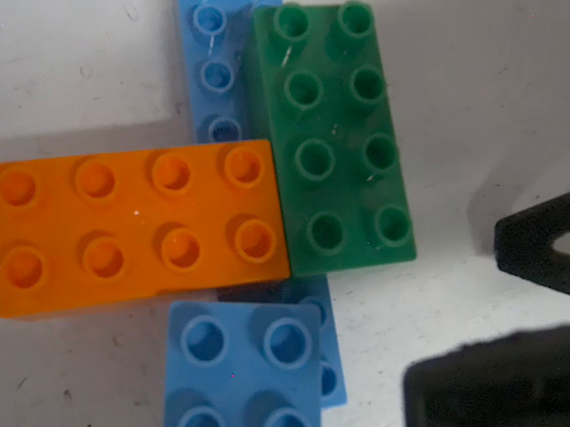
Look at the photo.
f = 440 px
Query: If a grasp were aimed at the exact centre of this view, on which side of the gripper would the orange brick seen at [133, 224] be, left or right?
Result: Left
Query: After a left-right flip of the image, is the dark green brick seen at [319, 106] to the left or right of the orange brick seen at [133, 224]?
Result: Left
